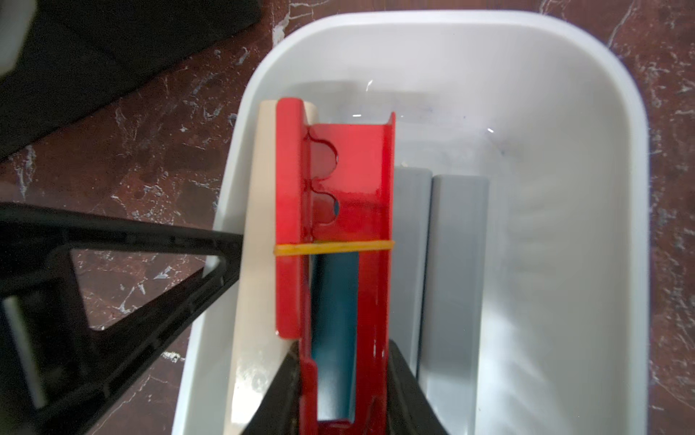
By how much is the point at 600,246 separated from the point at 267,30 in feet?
0.816

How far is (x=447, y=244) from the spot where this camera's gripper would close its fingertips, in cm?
6.8

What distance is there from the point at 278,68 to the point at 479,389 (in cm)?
19.8

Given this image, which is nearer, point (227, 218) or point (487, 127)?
point (227, 218)

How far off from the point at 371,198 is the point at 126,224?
0.082 meters

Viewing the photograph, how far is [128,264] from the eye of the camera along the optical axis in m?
0.200

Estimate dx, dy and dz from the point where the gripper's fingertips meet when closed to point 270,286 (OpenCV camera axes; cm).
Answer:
(-3.0, -2.3, 0.6)

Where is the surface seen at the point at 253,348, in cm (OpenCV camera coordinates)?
(-3.6, 5.1, 10.0)

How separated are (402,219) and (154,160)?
0.699ft

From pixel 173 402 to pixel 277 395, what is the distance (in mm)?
174

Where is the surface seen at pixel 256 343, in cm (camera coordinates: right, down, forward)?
(-3.5, 4.9, 10.0)

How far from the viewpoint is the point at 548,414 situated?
0.366ft

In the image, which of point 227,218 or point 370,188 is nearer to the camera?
point 370,188

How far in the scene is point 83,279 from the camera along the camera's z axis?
206 millimetres

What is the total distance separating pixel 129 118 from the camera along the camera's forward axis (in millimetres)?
218

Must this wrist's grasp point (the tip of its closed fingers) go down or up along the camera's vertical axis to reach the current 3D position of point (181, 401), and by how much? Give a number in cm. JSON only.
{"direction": "down", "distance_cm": 2.5}

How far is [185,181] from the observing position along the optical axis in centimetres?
19.9

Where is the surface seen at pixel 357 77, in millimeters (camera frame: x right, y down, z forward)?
(9, -74, 142)

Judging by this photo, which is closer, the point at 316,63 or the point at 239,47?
the point at 316,63

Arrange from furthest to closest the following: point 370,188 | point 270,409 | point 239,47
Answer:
1. point 239,47
2. point 370,188
3. point 270,409

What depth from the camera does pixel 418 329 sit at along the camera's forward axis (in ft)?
0.394

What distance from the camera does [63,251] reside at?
0.225ft

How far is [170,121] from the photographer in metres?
0.210

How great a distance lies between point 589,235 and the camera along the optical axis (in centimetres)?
10.2

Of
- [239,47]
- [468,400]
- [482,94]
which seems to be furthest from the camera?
[239,47]

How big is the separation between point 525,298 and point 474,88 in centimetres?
11.2

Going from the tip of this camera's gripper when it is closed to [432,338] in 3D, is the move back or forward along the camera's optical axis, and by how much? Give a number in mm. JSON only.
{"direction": "forward", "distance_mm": 22}
